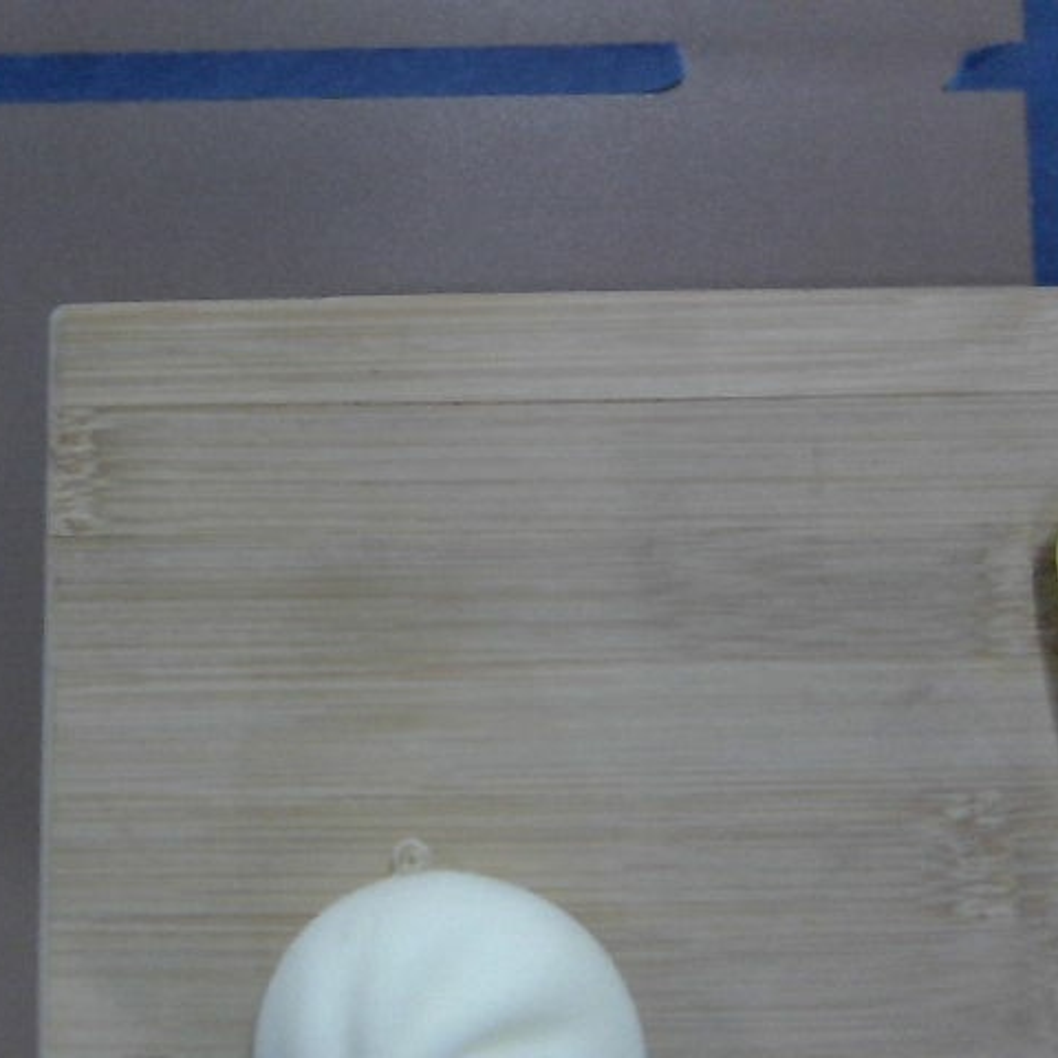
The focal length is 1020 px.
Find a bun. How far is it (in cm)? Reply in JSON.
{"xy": [448, 973], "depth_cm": 15.0}
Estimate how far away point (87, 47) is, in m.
0.199
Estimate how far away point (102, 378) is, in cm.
18.1
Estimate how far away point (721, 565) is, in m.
0.177
